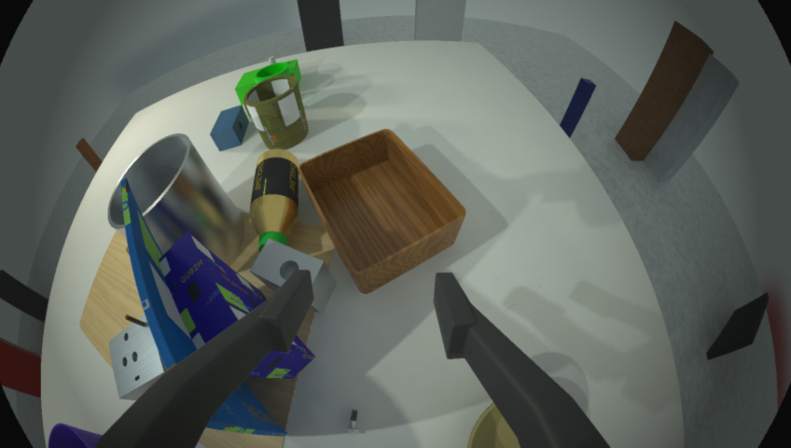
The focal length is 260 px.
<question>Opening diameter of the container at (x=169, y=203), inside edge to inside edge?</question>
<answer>Around 0.112 meters</answer>
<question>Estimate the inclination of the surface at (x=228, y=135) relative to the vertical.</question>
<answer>Around 0 deg</answer>
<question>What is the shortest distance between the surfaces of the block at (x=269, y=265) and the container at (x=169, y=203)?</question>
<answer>Around 0.069 meters</answer>
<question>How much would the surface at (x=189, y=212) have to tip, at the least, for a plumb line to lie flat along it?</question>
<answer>Around 0 deg</answer>
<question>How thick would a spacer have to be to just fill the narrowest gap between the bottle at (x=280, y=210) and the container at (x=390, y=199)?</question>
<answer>Around 0.007 meters</answer>
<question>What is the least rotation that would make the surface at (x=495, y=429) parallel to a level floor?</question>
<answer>Around 1 deg</answer>
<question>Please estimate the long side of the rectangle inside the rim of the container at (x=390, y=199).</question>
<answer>Around 0.145 meters</answer>
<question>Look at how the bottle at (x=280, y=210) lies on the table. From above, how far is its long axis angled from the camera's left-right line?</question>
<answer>Around 77 deg</answer>
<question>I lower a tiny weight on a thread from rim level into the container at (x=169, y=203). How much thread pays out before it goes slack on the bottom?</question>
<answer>Around 0.120 meters</answer>
